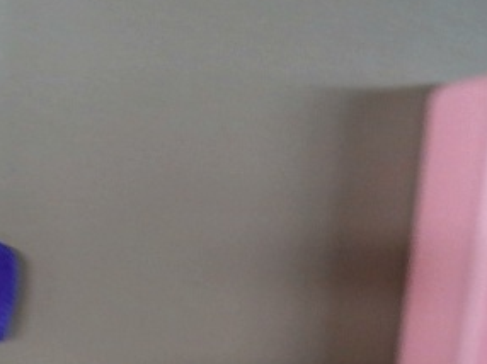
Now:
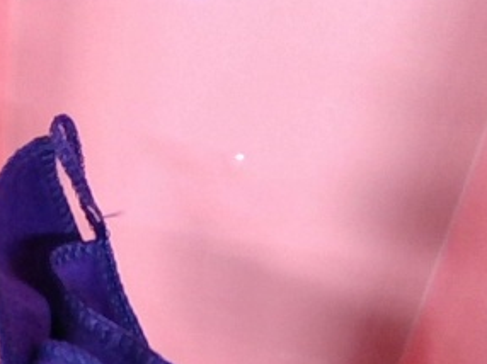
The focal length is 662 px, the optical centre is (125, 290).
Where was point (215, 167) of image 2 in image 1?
out of view
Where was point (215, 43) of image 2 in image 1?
out of view
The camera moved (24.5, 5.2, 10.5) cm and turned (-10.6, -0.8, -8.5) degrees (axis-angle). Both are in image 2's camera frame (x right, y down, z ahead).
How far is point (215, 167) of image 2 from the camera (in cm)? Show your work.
Same point in image 1: out of view, so can't triangulate
Depth by eye ≈ 31.6 cm
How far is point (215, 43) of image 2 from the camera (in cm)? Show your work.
Same point in image 1: out of view, so can't triangulate
Depth by eye ≈ 29.1 cm
